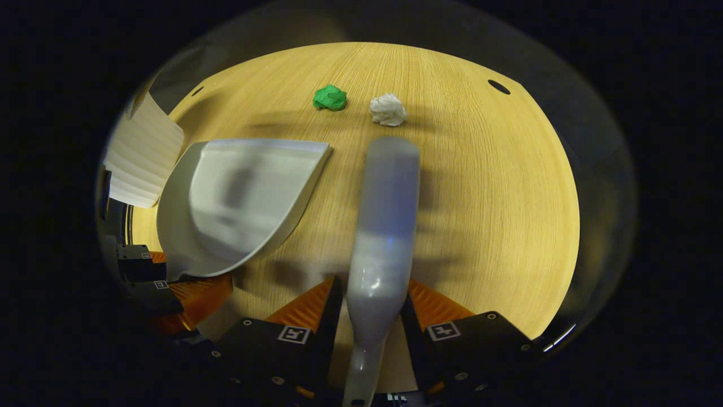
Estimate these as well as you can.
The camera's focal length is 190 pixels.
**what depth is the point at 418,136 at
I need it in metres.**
0.159 meters

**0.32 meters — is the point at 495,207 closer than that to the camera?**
yes

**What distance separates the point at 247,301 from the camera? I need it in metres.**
0.154 meters

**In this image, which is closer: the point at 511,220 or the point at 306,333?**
the point at 306,333

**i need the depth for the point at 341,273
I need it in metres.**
0.151 meters

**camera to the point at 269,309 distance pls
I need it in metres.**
0.151 meters

